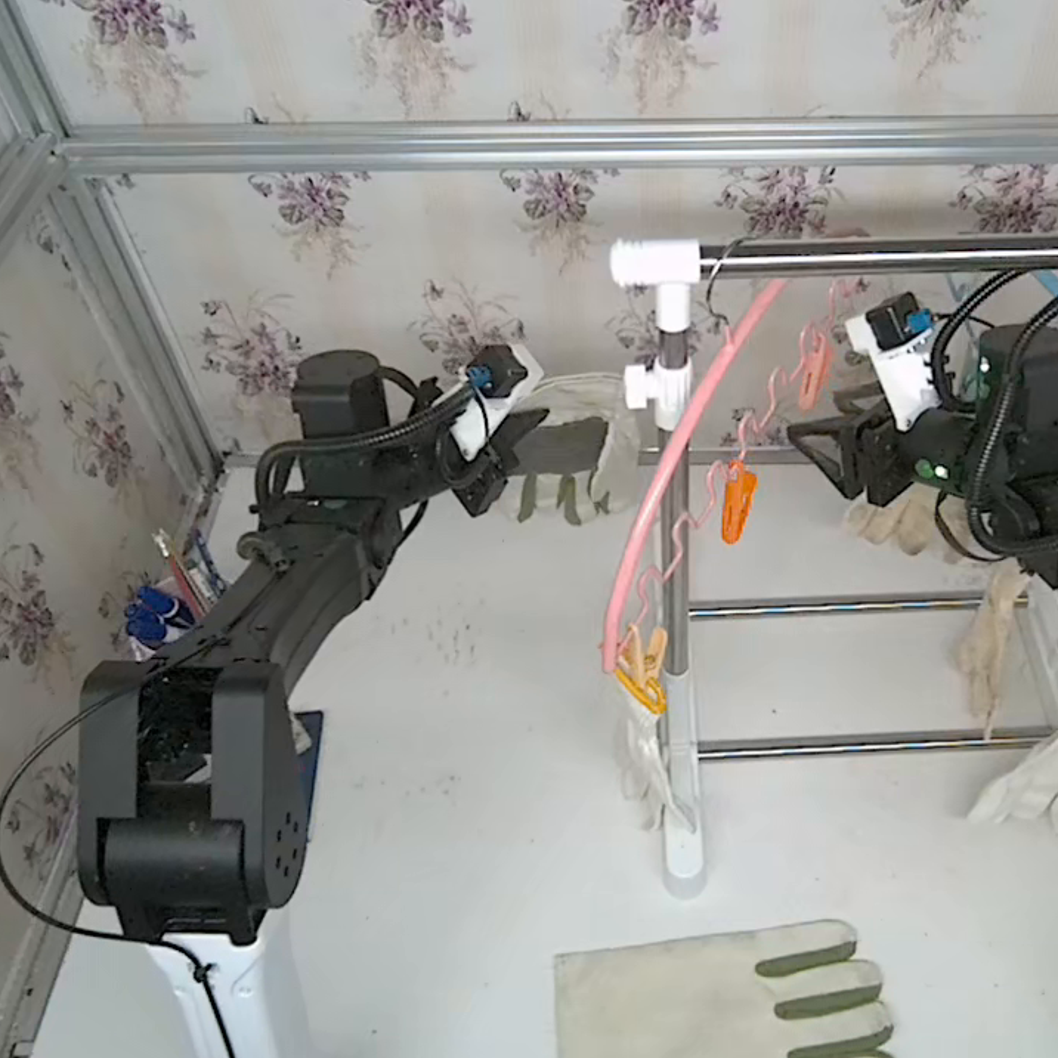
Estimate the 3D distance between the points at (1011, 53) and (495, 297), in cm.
54.8
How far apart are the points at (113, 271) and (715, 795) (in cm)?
76.4
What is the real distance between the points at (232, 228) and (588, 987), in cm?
78.3
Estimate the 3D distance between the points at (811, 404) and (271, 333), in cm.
61.4
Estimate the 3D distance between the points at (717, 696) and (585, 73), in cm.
57.0
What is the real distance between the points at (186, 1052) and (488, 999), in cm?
39.0
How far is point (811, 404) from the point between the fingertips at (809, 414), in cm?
1.9
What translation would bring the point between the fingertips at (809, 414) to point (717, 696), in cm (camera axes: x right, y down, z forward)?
-7.2, 24.6, 12.3
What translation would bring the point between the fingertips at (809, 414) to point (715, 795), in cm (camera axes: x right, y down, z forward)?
-7.4, 33.0, 9.0
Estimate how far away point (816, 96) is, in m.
0.98
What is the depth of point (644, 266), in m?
0.65
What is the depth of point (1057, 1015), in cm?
83.9
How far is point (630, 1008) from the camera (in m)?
0.86
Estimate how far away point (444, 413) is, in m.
0.83
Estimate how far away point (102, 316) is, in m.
1.07
